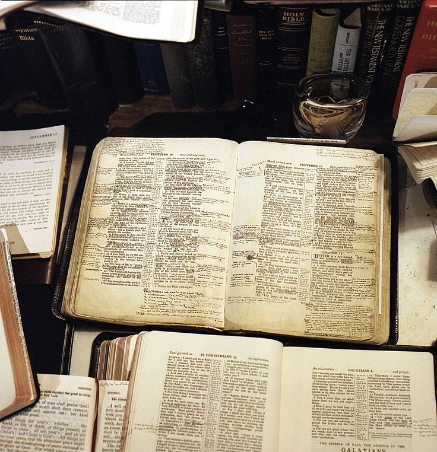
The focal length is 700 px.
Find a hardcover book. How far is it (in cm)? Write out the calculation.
Position in the image: (234, 237)
Edge pixels: (78, 230), (389, 247)
Apparent size = √((389 − 78)² + (247 − 230)²) = 311 px
Real size ≈ 33.6 cm
Depth = focal length × real size ÷ apparent size = 700 × 33.6 ÷ 311 = 75.6 cm
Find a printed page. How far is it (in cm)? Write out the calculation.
Position in the image: (306, 241)
Edge pixels: (304, 334), (306, 147)
Apparent size = √((306 − 304)² + (334 − 147)²) = 187 px
Real size ≈ 20.0 cm
Depth = focal length × real size ÷ apparent size = 700 × 20.0 ÷ 187 = 74.9 cm
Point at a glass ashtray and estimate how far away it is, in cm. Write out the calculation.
Position in the image: (329, 105)
Edge pixels: (293, 115), (368, 95)
Apparent size = √((368 − 293)² + (115 − 95)²) = 78 px
Real size ≈ 8.6 cm
Depth = focal length × real size ÷ apparent size = 700 × 8.6 ÷ 78 = 77.2 cm
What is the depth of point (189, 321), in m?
0.729
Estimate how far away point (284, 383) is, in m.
0.711
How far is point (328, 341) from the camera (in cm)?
72.9
